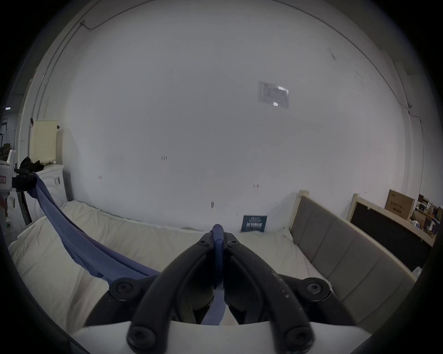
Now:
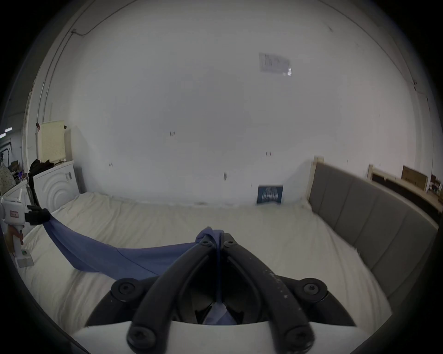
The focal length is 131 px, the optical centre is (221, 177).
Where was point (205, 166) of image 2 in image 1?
[193, 193]
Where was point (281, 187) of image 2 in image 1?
[265, 217]
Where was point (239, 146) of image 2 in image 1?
[228, 177]
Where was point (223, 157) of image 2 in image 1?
[212, 186]
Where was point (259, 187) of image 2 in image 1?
[245, 216]
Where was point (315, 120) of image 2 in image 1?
[305, 155]
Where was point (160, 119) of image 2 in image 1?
[153, 141]
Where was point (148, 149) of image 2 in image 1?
[138, 169]
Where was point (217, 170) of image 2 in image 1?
[204, 198]
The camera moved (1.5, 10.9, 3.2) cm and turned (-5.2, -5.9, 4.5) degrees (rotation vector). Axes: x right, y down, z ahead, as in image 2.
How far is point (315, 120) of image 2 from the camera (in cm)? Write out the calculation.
In image 1: (305, 155)
Lens distortion: too large to triangulate
Depth ≈ 68.8 cm
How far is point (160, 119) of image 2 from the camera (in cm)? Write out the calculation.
In image 1: (153, 141)
Lens distortion: too large to triangulate
Depth ≈ 74.3 cm
